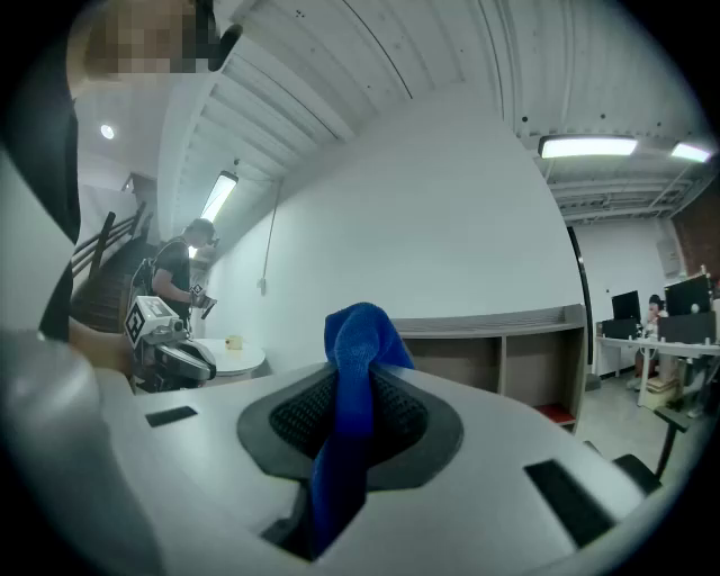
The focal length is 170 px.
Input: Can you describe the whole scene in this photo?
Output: A gripper holds a piece of blue fabric in front of a low wooden shelf unit and a plain wall. On the left, a person stands by a round table with another handheld device nearby, and a staircase is behind them. On the right, there are desks with monitors and someone sitting among them.
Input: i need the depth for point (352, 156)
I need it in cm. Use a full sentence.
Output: Measured from the camera, point (352, 156) is 108.9 centimeters away.
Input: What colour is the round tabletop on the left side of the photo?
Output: The round tabletop is white.
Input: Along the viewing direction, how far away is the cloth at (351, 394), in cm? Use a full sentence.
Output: Along the camera's viewing axis, the cloth at (351, 394) is 9.1 centimeters out.
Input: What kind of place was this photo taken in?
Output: It was taken indoors, in an office-like room with a corrugated ceiling and strip lights.
